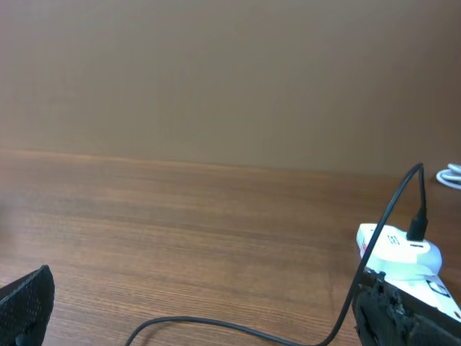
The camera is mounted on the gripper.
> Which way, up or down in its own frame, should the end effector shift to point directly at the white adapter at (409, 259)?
down
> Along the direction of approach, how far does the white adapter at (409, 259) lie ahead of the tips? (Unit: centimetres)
17.2 cm
